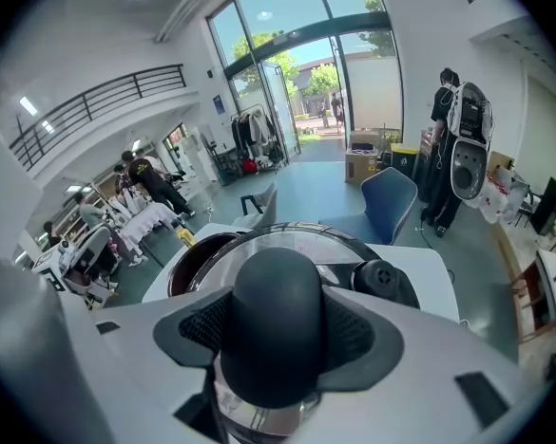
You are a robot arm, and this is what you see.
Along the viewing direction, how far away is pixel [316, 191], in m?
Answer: 2.473
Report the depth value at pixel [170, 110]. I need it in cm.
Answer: 291.8
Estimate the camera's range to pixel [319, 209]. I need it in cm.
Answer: 210.0
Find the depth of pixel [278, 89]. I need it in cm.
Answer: 285.2
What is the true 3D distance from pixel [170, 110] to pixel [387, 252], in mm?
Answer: 5432
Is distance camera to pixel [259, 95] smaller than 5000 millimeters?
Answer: Yes.
